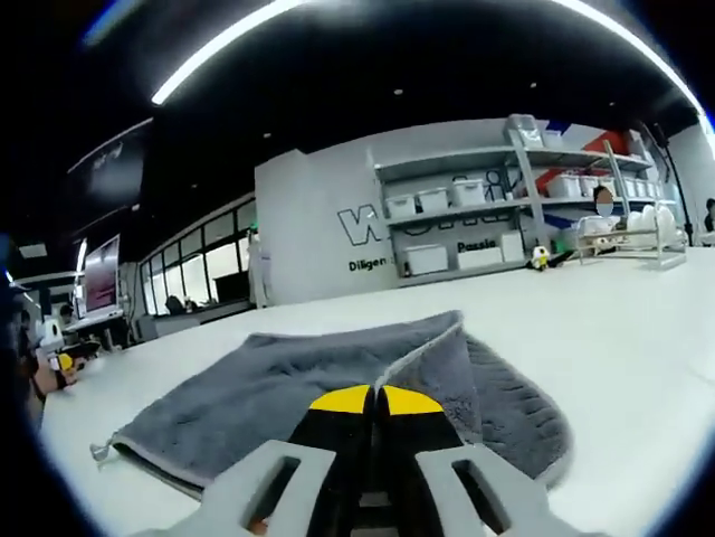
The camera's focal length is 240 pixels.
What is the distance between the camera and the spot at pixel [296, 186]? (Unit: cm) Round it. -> 260 centimeters
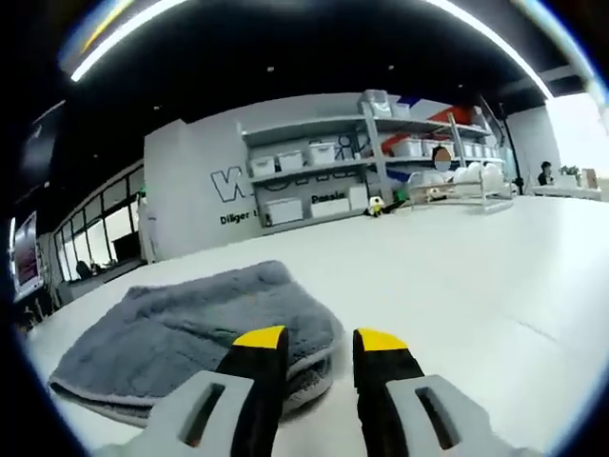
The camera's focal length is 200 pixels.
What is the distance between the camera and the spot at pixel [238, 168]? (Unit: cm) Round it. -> 251 centimeters
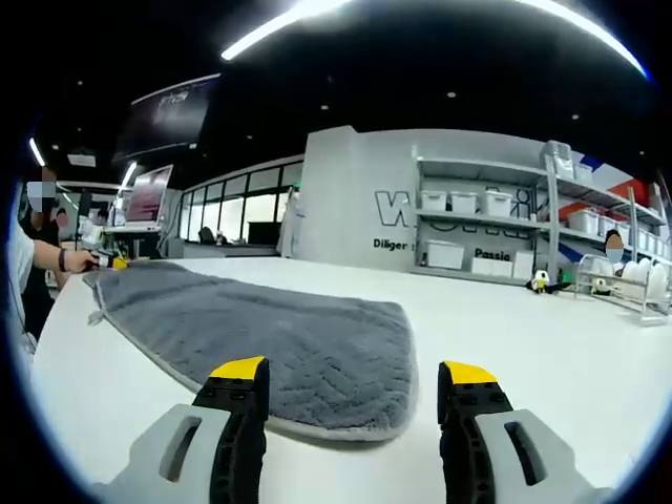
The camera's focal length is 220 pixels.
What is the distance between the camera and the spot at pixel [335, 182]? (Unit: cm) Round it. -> 292 centimeters
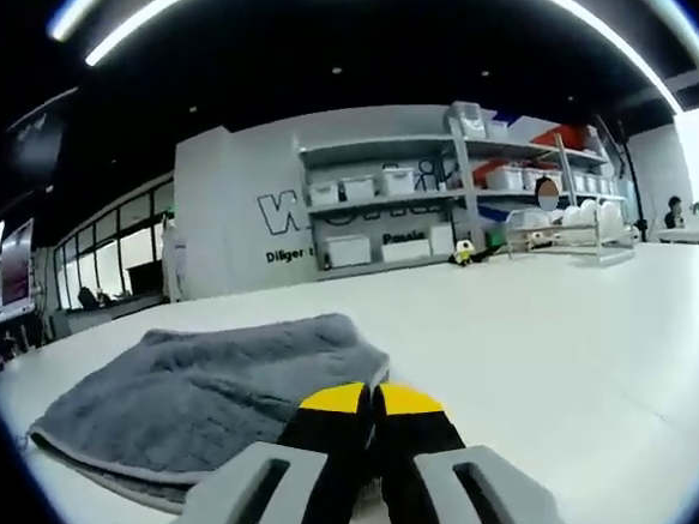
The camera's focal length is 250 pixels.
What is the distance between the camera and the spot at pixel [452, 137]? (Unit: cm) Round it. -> 203 centimeters
